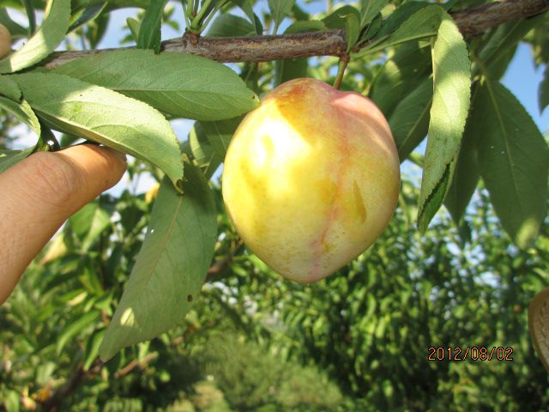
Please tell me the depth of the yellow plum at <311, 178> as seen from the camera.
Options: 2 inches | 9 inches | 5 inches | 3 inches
9 inches

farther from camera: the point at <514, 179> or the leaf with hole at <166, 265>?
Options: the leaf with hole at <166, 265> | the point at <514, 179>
the point at <514, 179>

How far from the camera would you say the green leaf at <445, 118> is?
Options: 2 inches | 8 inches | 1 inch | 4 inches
8 inches

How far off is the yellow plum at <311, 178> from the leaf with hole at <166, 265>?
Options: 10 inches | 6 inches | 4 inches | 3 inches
3 inches

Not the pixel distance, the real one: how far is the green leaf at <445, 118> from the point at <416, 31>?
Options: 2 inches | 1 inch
2 inches

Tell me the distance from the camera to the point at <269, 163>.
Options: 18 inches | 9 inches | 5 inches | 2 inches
9 inches

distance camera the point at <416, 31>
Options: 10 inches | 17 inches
10 inches

